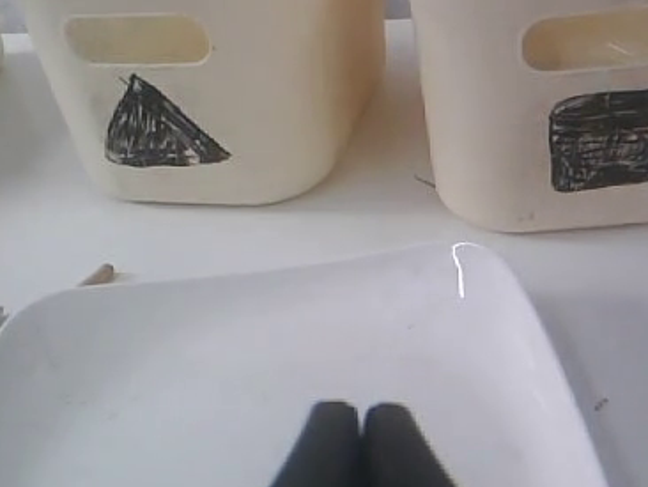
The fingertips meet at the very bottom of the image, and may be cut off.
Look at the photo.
[request] How much approach distance remains between the fingertips and the white square plate at pixel column 232, row 408?
(1) 286 millimeters (2) 667 millimeters (3) 187 millimeters (4) 437 millimeters
[reply] 3
[request] In which direction and by how much should the end effector translate sideways to align with the white square plate at pixel column 232, row 408?
(1) left 45 millimeters (2) right 45 millimeters
[reply] 1
